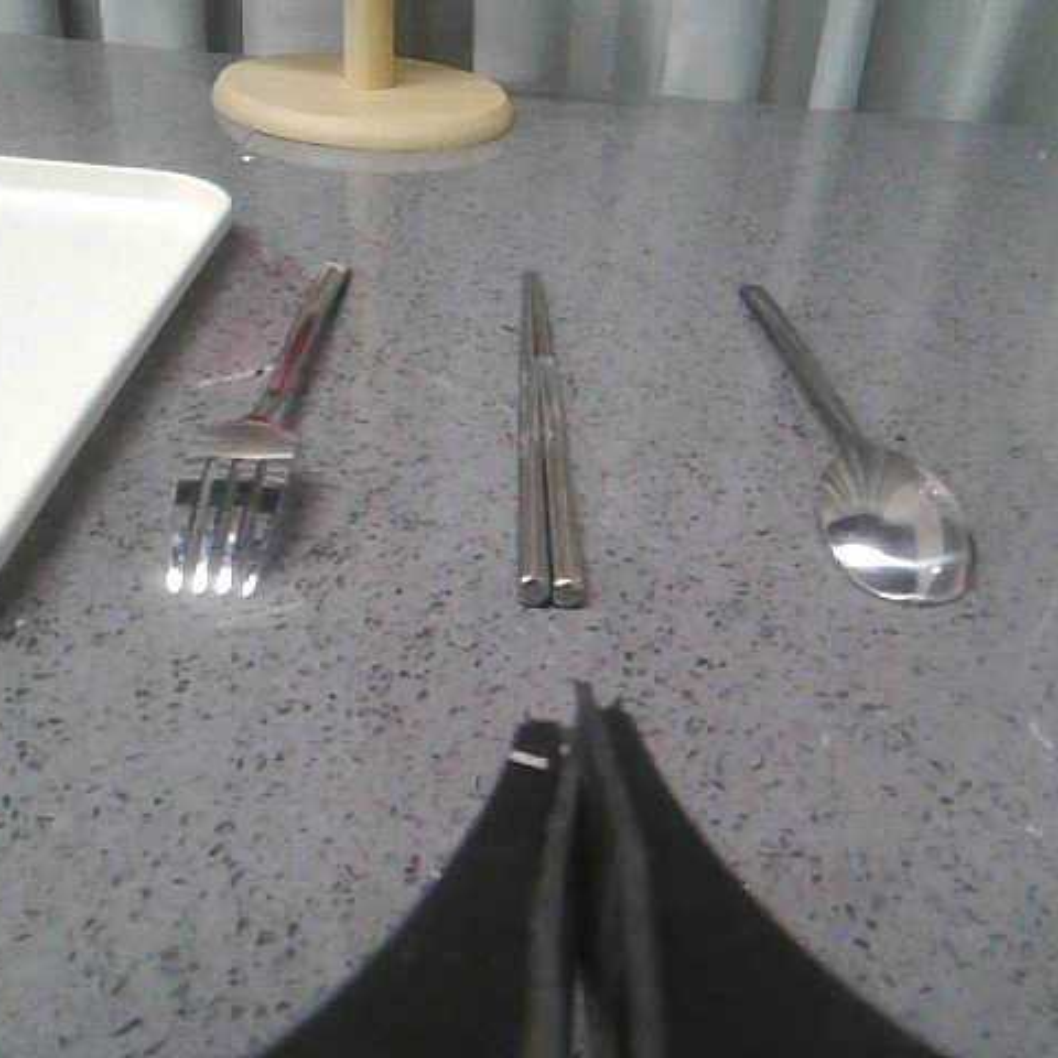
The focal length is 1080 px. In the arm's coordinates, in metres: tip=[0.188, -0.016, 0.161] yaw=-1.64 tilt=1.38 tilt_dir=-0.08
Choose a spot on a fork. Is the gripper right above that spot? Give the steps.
Fork: at (261, 441)
Where the gripper would land: below the picture
Offset right in the picture ≈ -0.072 m
Offset up in the picture ≈ 0.139 m
Picture right, in the arm's axes = (cos(yaw), sin(yaw)) = (cos(-1.64), sin(-1.64)) = (-0.069, -0.998)
Picture up, in the arm's axes = (-sin(yaw), cos(yaw)) = (0.998, -0.069)
Move = offset right × picture right + offset up × picture up = -0.072 × (-0.069, -0.998) + 0.139 × (0.998, -0.069) = (0.144, 0.062) m
Goal = tip + move = (0.188, -0.016) + (0.144, 0.062) = (0.332, 0.046) m
Length of the move = √(0.144² + 0.062²) = 0.157 m
Lined up (within 0.02 m)? 0.157 ≥ 0.02, so no
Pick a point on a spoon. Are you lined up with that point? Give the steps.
Spoon: at (865, 472)
Where the gripper would land: below the picture
Offset right in the picture ≈ 0.078 m
Offset up in the picture ≈ 0.170 m
Picture right, in the arm's axes = (cos(yaw), sin(yaw)) = (cos(-1.64), sin(-1.64)) = (-0.069, -0.998)
Picture up, in the arm's axes = (-sin(yaw), cos(yaw)) = (0.998, -0.069)
Move = offset right × picture right + offset up × picture up = 0.078 × (-0.069, -0.998) + 0.170 × (0.998, -0.069) = (0.164, -0.090) m
Goal = tip + move = (0.188, -0.016) + (0.164, -0.090) = (0.352, -0.106) m
Length of the move = √(0.164² + (-0.090)²) = 0.187 m
Lined up (within 0.02 m)? 0.187 ≥ 0.02, so no
